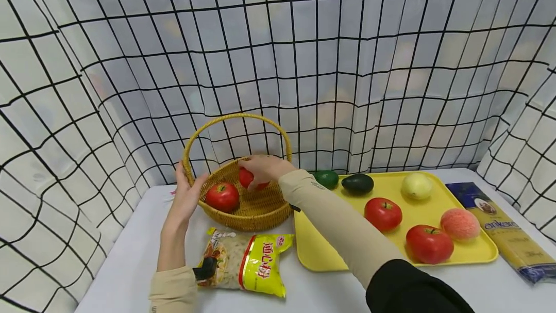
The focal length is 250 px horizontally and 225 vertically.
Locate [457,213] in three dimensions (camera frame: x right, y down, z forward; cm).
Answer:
(39.2, 13.7, 54.7)

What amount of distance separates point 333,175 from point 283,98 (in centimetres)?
28.2

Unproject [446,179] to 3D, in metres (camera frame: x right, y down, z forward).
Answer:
(0.480, 0.072, 0.709)

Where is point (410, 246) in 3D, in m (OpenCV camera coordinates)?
(0.271, 0.204, 0.518)

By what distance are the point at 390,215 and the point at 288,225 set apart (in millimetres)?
238

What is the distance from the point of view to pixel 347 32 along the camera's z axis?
0.532 meters

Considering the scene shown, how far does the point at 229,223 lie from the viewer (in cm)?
59.3

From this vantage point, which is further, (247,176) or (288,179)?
(247,176)

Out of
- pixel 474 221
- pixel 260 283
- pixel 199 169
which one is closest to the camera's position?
pixel 260 283

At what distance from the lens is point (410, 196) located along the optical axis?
651 millimetres

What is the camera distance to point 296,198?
438mm

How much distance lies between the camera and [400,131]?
0.706 meters

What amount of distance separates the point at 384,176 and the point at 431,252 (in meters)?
0.246

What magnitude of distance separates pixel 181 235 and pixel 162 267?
60 millimetres

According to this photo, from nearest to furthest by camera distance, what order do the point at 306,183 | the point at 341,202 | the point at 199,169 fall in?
the point at 341,202 < the point at 306,183 < the point at 199,169

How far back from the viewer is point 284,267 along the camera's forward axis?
1.763 feet

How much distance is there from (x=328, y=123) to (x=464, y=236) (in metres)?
0.417

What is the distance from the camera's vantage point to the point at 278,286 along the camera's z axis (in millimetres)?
489

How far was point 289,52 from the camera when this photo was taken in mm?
556

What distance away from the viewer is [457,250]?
529mm

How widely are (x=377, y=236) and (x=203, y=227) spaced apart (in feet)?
1.473

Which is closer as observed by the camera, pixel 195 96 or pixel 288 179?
pixel 288 179

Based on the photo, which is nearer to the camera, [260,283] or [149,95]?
[260,283]
